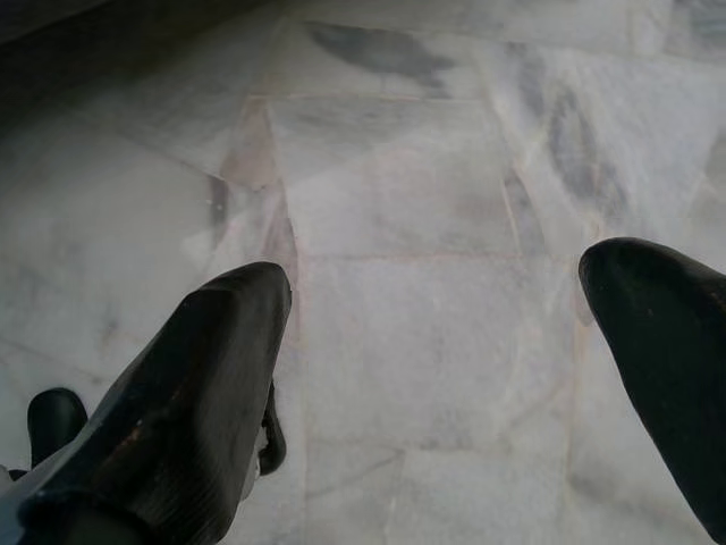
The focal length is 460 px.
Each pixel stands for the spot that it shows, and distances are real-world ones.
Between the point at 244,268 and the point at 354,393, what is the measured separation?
586 millimetres

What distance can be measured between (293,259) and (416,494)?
376 mm

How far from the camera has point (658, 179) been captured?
726mm

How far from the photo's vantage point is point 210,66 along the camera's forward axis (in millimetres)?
711

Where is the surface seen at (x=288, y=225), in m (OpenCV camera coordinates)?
(-0.107, -0.057, 0.654)

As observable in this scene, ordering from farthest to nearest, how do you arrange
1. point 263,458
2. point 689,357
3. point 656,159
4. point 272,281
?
point 656,159 > point 263,458 > point 272,281 > point 689,357

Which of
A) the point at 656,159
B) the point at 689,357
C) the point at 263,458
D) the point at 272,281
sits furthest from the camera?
the point at 656,159

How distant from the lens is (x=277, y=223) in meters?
0.653

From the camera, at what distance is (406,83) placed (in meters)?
0.691

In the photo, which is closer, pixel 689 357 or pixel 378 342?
pixel 689 357

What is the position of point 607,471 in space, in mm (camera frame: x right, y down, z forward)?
(362, 307, 684)

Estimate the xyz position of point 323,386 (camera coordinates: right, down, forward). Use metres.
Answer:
(-0.056, 0.169, 0.646)

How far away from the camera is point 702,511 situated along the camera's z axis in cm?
6.9

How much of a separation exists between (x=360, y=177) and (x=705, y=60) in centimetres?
61.7

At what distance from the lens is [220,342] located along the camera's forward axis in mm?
64

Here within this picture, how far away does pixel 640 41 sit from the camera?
0.757 m

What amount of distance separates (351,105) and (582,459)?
62.5 centimetres

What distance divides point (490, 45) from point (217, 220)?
49.4 cm

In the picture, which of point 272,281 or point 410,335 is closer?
point 272,281

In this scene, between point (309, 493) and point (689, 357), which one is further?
point (309, 493)

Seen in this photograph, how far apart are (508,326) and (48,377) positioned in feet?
2.095

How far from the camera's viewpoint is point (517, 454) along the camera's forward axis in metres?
0.671

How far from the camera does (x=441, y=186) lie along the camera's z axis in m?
0.681
